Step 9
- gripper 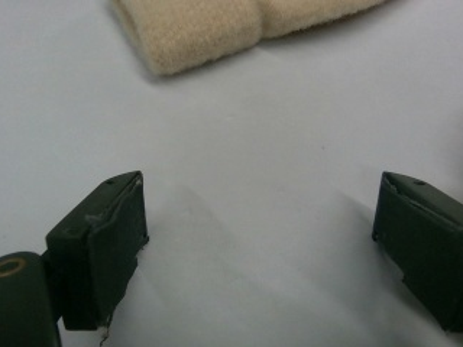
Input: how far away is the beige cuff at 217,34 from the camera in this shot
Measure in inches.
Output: 5.1 in
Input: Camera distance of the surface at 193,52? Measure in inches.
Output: 5.1 in
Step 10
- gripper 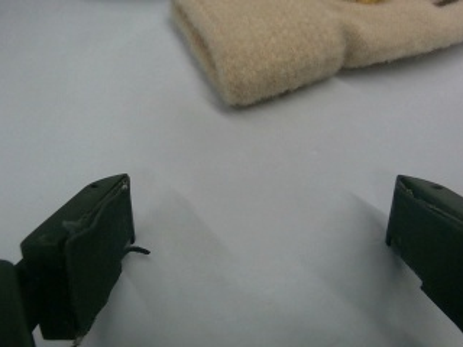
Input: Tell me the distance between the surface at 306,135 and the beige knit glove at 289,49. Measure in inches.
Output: 1.3 in
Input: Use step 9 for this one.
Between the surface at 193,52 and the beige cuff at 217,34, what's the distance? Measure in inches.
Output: 0.5 in
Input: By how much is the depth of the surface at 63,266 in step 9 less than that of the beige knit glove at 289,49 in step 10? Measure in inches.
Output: 2.2 in
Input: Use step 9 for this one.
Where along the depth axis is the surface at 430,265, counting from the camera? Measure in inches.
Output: 2.7 in
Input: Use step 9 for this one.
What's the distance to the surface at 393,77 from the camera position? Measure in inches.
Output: 5.4 in
